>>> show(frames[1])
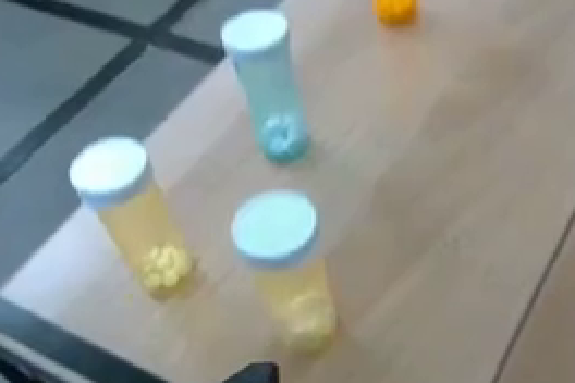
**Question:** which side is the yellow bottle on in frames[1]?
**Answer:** left

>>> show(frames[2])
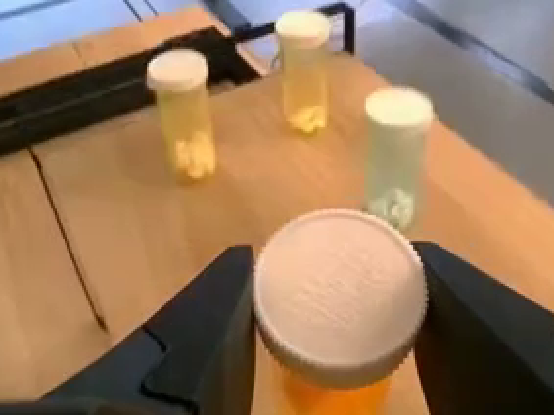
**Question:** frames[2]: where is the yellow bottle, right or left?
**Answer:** left

